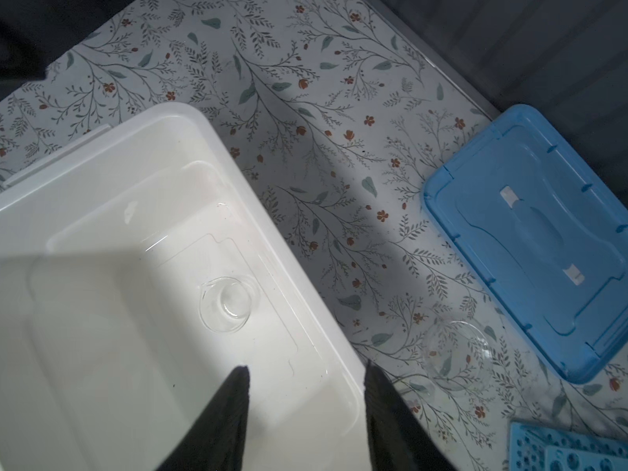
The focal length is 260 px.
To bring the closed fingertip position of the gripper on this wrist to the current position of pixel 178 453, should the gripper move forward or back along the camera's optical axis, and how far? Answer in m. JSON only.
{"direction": "back", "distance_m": 0.037}

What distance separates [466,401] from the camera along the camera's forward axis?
0.366m

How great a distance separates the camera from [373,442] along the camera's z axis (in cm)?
8.8

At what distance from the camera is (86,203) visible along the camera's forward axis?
230mm

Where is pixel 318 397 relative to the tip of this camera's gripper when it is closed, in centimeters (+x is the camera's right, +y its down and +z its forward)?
(0.8, 15.0, 25.5)

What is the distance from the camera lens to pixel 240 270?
364mm

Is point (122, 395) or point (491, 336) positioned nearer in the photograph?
point (122, 395)

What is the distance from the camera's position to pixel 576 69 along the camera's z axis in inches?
13.78

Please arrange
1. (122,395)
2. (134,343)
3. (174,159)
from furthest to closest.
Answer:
1. (134,343)
2. (122,395)
3. (174,159)

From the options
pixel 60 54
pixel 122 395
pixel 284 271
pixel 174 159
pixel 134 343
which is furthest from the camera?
pixel 60 54

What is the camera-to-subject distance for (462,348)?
1.230 ft

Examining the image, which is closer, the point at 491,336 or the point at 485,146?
the point at 491,336

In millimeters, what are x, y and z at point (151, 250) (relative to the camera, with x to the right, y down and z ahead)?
(-224, 19, 359)

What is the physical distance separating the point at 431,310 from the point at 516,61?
1.199 feet

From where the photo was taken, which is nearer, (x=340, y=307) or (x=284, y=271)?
(x=284, y=271)

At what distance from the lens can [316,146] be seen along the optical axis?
399 millimetres

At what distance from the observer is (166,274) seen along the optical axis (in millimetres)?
356

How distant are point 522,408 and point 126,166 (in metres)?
0.544

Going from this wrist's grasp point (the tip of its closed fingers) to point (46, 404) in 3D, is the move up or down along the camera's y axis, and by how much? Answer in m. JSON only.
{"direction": "down", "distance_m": 0.081}

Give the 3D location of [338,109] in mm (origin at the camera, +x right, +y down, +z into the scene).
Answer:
(38, -185, 410)

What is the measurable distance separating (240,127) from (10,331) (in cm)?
32.2

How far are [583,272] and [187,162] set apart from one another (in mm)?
549

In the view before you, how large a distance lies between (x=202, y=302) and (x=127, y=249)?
0.374 feet

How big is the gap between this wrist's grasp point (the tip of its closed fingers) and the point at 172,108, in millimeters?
213

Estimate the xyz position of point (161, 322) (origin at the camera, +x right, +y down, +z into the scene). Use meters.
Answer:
(-0.201, 0.107, 0.347)

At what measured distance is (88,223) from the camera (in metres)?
0.251

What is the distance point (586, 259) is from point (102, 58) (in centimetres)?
78.3
